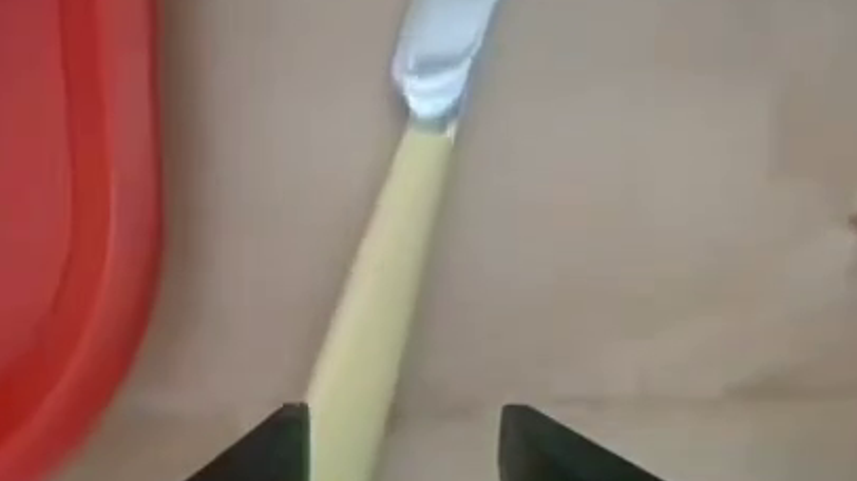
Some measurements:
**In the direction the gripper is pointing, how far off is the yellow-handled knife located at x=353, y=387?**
23 mm

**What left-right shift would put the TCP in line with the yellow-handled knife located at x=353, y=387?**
10 mm left

